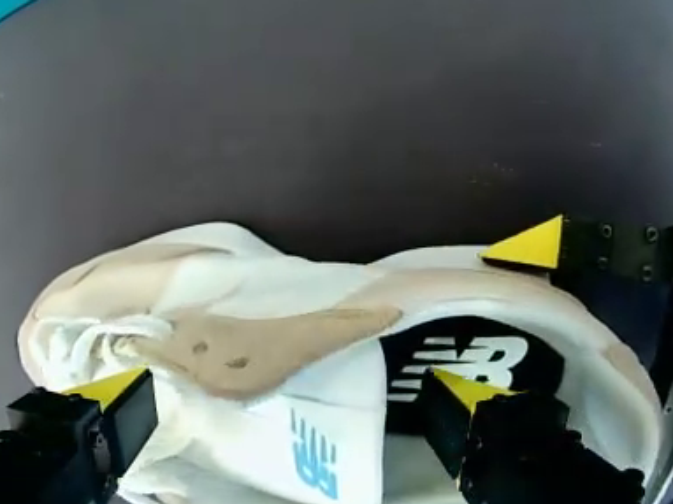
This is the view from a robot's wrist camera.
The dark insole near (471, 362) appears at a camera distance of 14.1 centimeters.
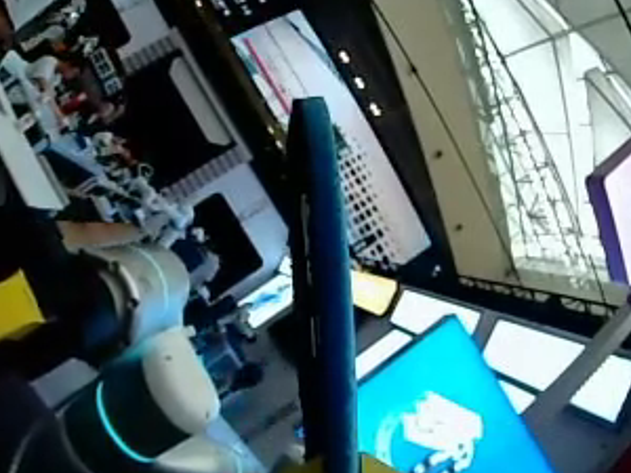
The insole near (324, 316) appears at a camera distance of 8.7 centimeters.
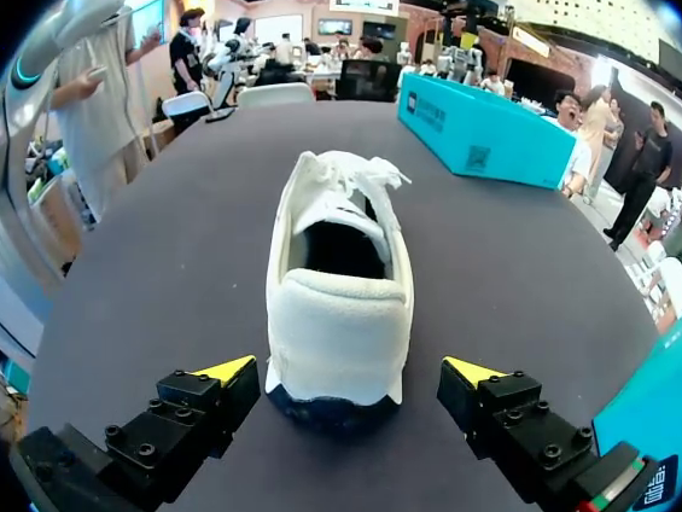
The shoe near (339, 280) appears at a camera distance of 7.3 centimeters.
